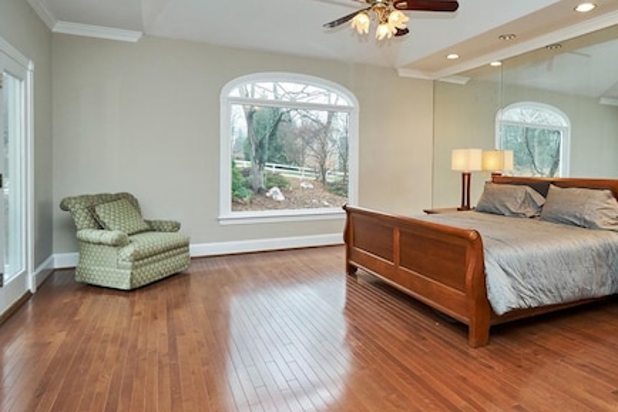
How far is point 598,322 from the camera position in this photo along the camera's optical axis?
319cm

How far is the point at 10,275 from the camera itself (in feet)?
13.6

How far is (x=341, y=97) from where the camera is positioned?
6.52 meters

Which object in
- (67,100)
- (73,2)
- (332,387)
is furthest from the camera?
(67,100)

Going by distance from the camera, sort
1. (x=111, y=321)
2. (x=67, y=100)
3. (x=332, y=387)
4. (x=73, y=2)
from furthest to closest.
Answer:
(x=67, y=100) > (x=73, y=2) > (x=111, y=321) > (x=332, y=387)

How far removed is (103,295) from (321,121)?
3.69 meters

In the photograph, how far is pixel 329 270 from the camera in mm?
5129

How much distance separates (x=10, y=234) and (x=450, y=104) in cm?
602

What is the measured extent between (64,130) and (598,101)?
6.43 meters

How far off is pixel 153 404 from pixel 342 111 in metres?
5.05

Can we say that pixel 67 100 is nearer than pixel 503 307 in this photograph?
No

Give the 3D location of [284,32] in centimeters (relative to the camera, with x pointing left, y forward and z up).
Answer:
(32, 558, 237)

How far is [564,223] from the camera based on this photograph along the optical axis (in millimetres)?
3871

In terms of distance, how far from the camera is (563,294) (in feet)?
10.3

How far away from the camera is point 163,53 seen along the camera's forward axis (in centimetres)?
562

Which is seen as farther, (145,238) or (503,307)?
(145,238)

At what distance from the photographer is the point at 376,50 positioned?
6202 mm

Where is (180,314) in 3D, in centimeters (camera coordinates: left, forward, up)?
(107, 380, -91)

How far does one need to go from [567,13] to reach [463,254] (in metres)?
2.99

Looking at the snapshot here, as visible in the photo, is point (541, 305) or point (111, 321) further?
point (111, 321)

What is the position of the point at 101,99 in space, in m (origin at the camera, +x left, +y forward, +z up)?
(2.52, 5.46, 1.35)

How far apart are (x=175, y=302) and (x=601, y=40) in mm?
5255

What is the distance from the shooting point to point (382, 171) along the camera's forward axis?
6.82 metres
